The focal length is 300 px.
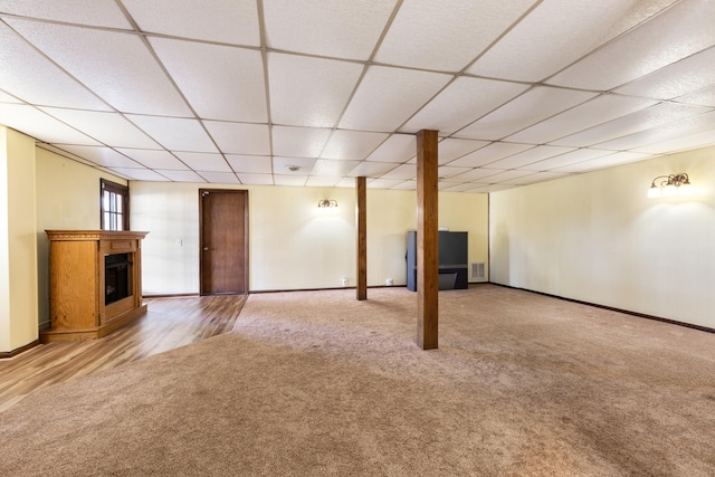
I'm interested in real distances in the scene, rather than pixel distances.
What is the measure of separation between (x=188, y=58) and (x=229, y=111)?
85 centimetres

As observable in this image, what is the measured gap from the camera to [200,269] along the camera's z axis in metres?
6.45

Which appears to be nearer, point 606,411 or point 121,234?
point 606,411

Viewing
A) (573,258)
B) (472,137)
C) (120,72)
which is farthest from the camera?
(573,258)

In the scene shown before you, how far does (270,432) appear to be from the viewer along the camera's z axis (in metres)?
1.95

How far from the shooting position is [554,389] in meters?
2.49

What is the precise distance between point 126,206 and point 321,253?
4086 mm

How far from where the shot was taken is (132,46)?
72.3 inches

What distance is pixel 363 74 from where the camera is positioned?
7.22 feet

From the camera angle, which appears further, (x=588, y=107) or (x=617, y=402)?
(x=588, y=107)

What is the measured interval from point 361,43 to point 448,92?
3.18 ft

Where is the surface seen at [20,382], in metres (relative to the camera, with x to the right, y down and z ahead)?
(-2.98, 1.28, 2.65)

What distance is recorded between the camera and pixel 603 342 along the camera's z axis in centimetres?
358

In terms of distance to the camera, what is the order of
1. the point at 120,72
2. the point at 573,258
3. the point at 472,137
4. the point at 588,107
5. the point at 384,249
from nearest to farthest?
the point at 120,72, the point at 588,107, the point at 472,137, the point at 573,258, the point at 384,249

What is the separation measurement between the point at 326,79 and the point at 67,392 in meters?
3.28

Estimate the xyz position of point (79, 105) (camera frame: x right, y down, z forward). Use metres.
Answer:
(-2.48, -1.19, 2.67)

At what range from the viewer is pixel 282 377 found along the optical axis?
8.94 feet

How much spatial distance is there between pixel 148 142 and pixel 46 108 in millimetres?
1007

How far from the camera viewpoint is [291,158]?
4473mm

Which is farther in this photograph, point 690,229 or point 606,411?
point 690,229

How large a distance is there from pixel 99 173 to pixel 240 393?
16.8ft

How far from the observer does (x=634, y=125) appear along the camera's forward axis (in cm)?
321

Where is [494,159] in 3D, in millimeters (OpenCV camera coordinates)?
(2083, -1208, 4559)
